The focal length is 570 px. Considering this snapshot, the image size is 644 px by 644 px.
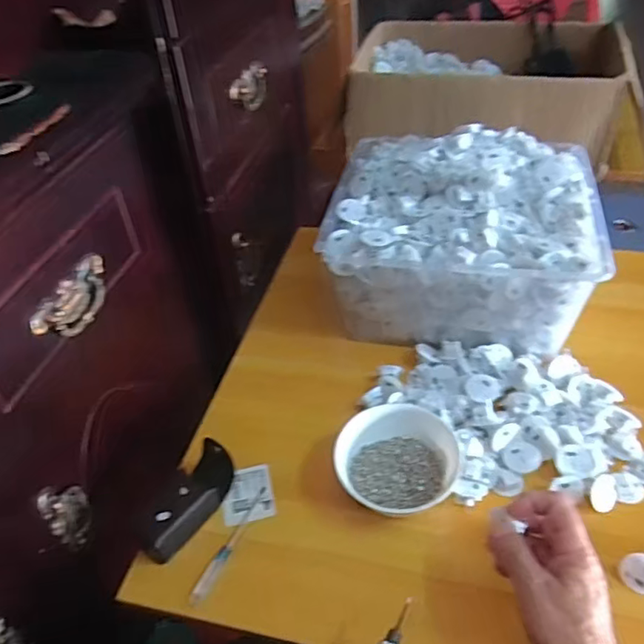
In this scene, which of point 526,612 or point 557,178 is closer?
point 526,612

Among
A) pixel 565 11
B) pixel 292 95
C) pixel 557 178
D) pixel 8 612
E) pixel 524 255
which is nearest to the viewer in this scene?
pixel 8 612

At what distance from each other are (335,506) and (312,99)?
1.316 metres

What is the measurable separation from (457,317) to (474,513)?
0.696 feet

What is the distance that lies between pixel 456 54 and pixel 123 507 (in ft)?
3.136

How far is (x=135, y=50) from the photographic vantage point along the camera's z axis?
505 mm

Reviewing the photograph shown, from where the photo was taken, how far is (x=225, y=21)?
1.970 ft

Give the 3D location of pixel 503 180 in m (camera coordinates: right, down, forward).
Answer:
(0.217, -0.169, 0.682)

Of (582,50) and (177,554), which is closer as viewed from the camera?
(177,554)

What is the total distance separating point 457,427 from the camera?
0.589m

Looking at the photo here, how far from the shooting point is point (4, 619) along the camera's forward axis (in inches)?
18.41

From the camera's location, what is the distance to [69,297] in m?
0.464

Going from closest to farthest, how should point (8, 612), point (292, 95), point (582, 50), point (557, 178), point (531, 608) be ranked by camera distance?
point (531, 608) < point (8, 612) < point (557, 178) < point (292, 95) < point (582, 50)

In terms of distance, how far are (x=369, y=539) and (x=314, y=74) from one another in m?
1.359

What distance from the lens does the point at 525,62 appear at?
100.8 centimetres

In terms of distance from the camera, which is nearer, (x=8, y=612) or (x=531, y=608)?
(x=531, y=608)

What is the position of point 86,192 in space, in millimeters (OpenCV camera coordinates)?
(-213, -117, 517)

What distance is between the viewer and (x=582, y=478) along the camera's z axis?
0.528m

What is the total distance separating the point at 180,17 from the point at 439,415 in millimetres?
449

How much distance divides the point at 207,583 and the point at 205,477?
0.094 m

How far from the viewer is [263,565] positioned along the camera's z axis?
0.511 m

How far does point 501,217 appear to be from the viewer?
2.098 feet

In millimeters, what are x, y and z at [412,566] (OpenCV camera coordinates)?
(79, 214, 498)
